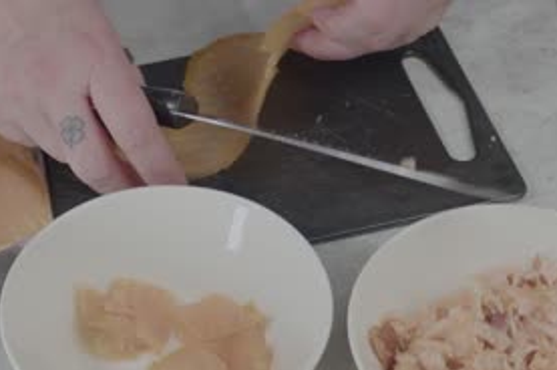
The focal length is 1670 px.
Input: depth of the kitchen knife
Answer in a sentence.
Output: Its depth is about 86.5 cm.
